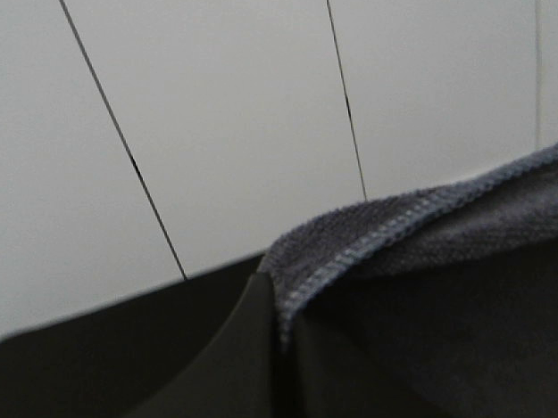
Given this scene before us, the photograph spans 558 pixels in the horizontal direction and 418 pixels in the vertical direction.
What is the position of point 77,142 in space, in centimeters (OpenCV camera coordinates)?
(-31.7, -10.6, 69.2)

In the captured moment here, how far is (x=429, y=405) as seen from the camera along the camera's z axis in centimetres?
6.4

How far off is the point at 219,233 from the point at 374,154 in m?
0.344

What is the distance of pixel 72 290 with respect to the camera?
2.645 feet

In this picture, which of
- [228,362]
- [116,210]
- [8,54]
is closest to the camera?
[228,362]

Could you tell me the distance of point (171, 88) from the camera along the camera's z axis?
699 mm

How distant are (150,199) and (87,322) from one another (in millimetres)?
277

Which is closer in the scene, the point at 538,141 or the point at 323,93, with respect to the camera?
the point at 323,93

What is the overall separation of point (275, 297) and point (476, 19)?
0.874m

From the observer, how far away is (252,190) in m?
0.824

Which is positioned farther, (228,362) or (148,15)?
(148,15)

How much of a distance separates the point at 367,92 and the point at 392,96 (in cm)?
5.4

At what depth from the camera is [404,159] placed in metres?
0.905

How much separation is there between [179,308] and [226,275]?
106 millimetres

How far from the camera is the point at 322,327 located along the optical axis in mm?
89

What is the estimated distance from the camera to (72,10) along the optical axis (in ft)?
2.028

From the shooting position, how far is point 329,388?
6.9cm

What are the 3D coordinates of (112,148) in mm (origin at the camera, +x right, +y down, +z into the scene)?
(-270, -98, 711)

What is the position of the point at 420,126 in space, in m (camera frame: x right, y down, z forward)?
(0.283, -0.166, 0.878)

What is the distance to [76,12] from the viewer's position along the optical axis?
0.620 meters

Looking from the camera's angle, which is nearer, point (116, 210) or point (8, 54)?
point (8, 54)

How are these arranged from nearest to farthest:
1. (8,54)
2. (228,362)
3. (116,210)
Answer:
1. (228,362)
2. (8,54)
3. (116,210)

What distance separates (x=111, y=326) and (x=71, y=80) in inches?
17.28
